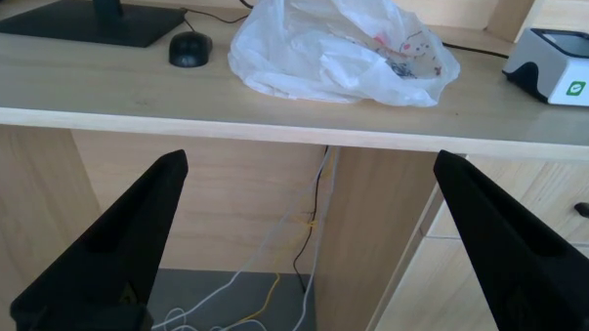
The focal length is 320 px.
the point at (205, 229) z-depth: 107.1 cm
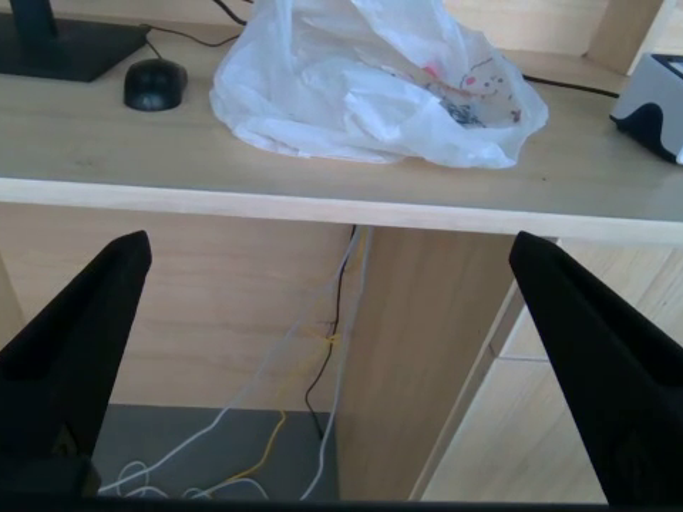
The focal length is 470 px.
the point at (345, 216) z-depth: 31.7 cm
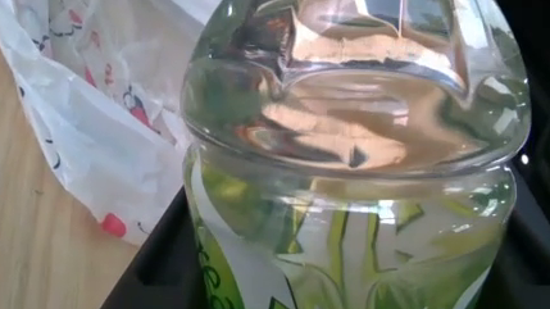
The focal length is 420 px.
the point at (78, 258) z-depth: 20.6 cm
